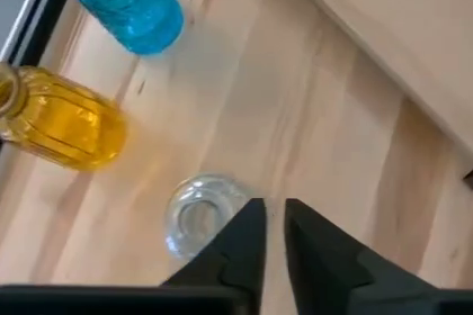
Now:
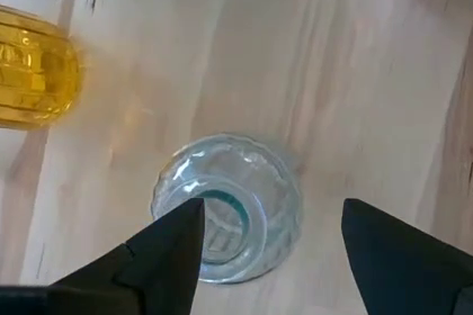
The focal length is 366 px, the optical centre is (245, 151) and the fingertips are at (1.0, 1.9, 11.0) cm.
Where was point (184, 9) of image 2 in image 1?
[201, 99]
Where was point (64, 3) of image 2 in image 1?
[120, 89]
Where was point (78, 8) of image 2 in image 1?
[129, 92]
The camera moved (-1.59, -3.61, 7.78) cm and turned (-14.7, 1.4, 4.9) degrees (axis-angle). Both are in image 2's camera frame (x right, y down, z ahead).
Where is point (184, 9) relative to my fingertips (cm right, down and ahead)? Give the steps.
In image 1: (201, 99)
Lens distortion: small
Corrected for the turn = (201, 99) rotated by (14.7, -1.4, -4.9) degrees = (179, 2)
Disparity in y = 2 − 9 = -7 px, too small to triangulate
Estimated depth ≈ 20.9 cm
Right of the camera = (x − centre x) × depth / focal length = (184 − 245) × 20.9 / 366 = -3.5 cm
Down from the camera = (y − centre y) × depth / focal length = (9 − 151) × 20.9 / 366 = -8.1 cm
Offset = (right, down, depth) − fingertips = (-3.5, -8.1, 20.9) − (1.0, 1.9, 11.0) = (-4.5, -10.0, 9.9) cm
Would closing now pinch that exact spot? no
